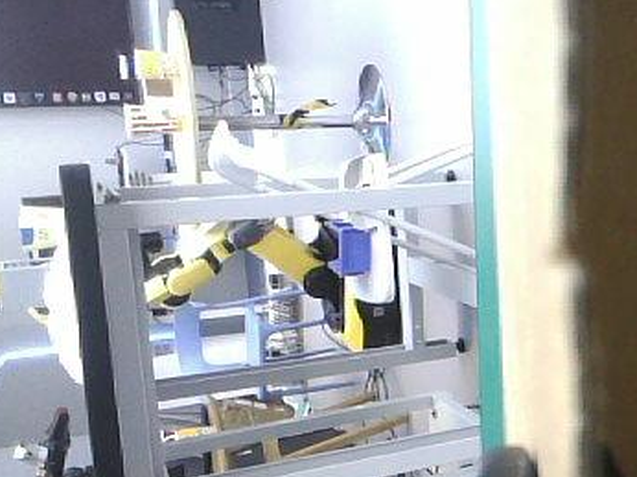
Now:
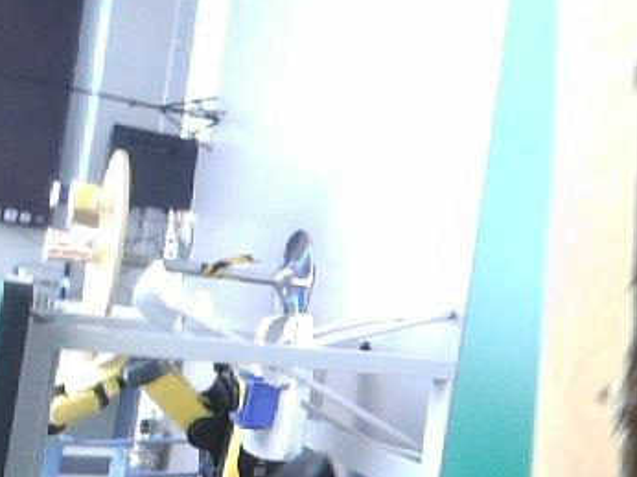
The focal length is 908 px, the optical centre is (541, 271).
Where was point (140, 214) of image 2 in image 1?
[220, 74]
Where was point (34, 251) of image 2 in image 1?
[125, 127]
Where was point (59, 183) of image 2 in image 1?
[125, 55]
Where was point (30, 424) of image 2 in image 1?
[124, 303]
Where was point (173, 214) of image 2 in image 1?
[252, 69]
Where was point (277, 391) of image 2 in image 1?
[367, 235]
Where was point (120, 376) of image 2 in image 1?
[226, 241]
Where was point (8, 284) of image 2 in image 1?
[65, 168]
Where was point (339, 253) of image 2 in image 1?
[410, 82]
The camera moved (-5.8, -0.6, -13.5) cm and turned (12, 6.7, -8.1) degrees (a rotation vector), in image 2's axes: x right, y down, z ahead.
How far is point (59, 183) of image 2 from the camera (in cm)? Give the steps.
Match in image 1: (125, 55)
Lens distortion: too large to triangulate
Depth by eye ≈ 515.3 cm
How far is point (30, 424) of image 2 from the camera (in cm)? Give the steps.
Match in image 1: (124, 303)
Lens distortion: too large to triangulate
Depth by eye ≈ 190.6 cm
